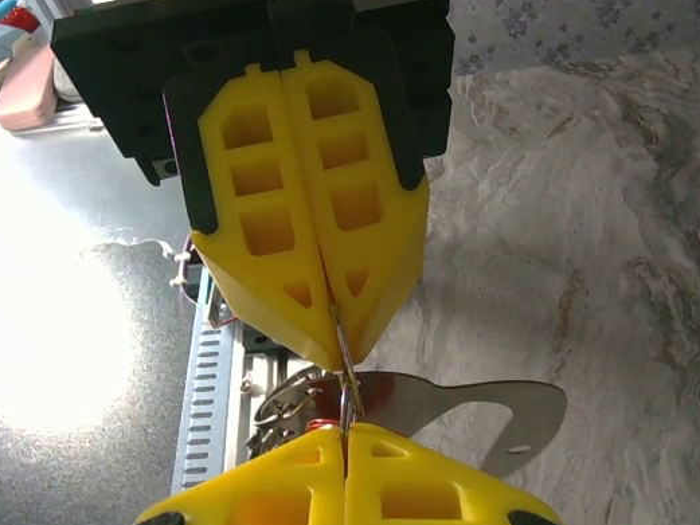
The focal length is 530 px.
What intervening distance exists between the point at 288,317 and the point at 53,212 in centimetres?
58.5

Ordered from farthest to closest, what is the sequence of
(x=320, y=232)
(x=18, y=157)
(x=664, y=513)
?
(x=18, y=157), (x=664, y=513), (x=320, y=232)

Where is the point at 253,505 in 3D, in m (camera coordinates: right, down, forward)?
(-0.013, 0.034, 0.072)

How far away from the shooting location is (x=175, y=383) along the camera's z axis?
1.469 feet

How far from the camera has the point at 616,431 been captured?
38.6cm

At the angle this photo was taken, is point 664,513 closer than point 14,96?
Yes

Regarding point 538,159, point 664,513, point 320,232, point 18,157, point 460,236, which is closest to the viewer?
point 320,232

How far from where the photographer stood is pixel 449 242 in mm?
503

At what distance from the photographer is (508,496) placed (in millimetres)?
68

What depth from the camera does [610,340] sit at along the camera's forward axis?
0.428 m

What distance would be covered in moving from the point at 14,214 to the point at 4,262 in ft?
0.234

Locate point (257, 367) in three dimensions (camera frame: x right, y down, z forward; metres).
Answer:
(-0.079, 0.089, 0.448)

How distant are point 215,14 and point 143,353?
1.328 feet

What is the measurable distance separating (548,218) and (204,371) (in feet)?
1.147

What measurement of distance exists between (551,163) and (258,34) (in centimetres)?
48.7

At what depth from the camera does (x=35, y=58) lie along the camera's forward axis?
0.738 meters

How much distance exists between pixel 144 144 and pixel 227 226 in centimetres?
6.2

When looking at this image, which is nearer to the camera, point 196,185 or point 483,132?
point 196,185

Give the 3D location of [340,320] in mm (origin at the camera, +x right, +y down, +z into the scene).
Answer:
(-2, 11, 103)

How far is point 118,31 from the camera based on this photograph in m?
0.119

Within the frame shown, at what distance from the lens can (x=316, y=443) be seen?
0.277 feet

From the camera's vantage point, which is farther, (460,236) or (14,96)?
(14,96)

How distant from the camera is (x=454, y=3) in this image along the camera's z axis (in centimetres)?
63.3
